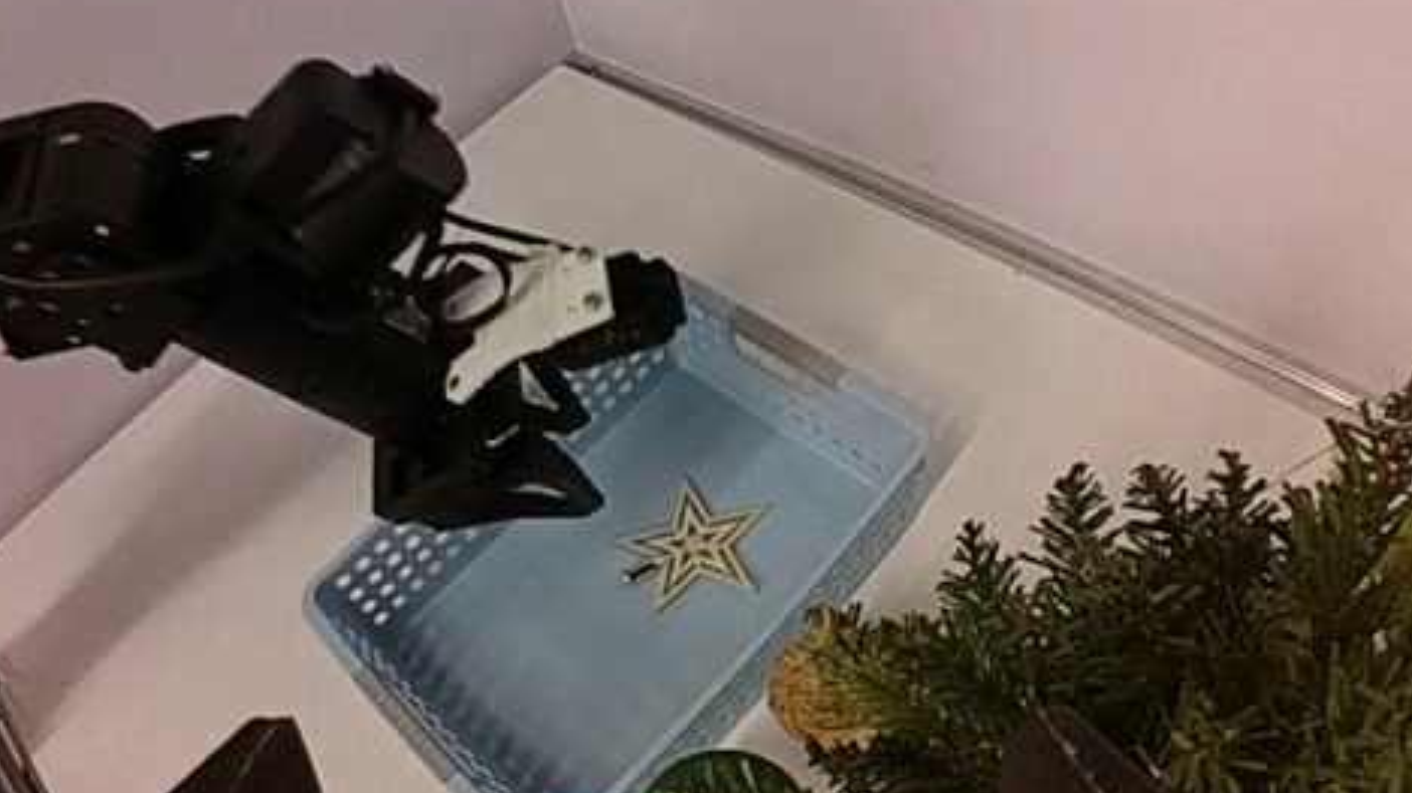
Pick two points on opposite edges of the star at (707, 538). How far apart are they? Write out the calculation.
Actual size ≈ 7.1 cm
Opposite edges: (633, 553), (751, 530)
Apparent size = √((751 - 633)² + (553 - 530)²) = 120 px
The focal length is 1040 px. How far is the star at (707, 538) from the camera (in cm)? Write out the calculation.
Depth = focal length · actual size / apparent size = 1040 · 7.1 / 120 = 61.5 cm
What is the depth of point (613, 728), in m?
0.518
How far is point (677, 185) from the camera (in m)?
0.809
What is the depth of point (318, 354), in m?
0.361
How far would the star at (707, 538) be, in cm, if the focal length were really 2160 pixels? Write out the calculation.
Depth = focal length · actual size / apparent size = 2160 · 7.1 / 120 = 127.8 cm
